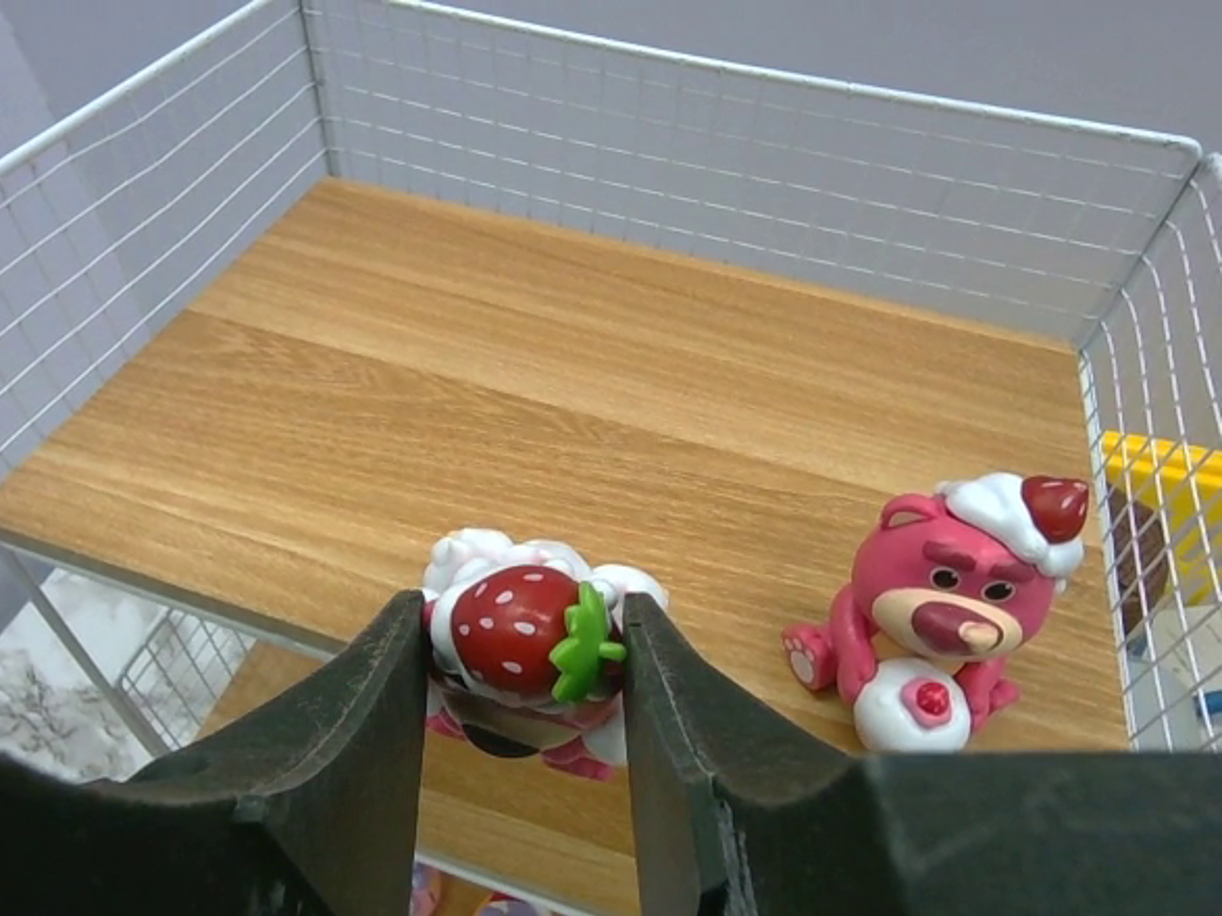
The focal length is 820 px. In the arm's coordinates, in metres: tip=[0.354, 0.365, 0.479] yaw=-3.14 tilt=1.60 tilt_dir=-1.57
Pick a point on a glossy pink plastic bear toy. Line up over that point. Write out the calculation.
Glossy pink plastic bear toy: pixel (960, 571)
Going straight down, the gripper lands at: (528, 612)
Gap right in the picture ≈ 0.080 m
Gap up in the picture ≈ 0.006 m
Picture right, in the arm's axes = (cos(yaw), sin(yaw)) = (cos(-3.14), sin(-3.14)) = (-1.000, -0.002)
Picture up, in the arm's axes = (-sin(yaw), cos(yaw)) = (0.002, -1.000)
Move = gap right · picture right + gap up · picture up = 0.080 · (-1.000, -0.002) + 0.006 · (0.002, -1.000) = (-0.080, -0.006) m
Goal = tip + move = (0.354, 0.365) + (-0.080, -0.006) = (0.274, 0.359) m
Length of the move = √((-0.080)² + (-0.006)²) = 0.080 m
Lined up before moving (within 0.02 m)? 0.080 ≥ 0.02, so no
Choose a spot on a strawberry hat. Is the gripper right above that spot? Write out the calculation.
Strawberry hat: pixel (1035, 515)
Going straight down, the gripper lands at: (528, 612)
Gap right in the picture ≈ 0.091 m
Gap up in the picture ≈ 0.011 m
Picture right, in the arm's axes = (cos(yaw), sin(yaw)) = (cos(-3.14), sin(-3.14)) = (-1.000, -0.002)
Picture up, in the arm's axes = (-sin(yaw), cos(yaw)) = (0.002, -1.000)
Move = gap right · picture right + gap up · picture up = 0.091 · (-1.000, -0.002) + 0.011 · (0.002, -1.000) = (-0.091, -0.011) m
Goal = tip + move = (0.354, 0.365) + (-0.091, -0.011) = (0.263, 0.354) m
Length of the move = √((-0.091)² + (-0.011)²) = 0.092 m
Lined up (within 0.02 m)? 0.092 ≥ 0.02, so no
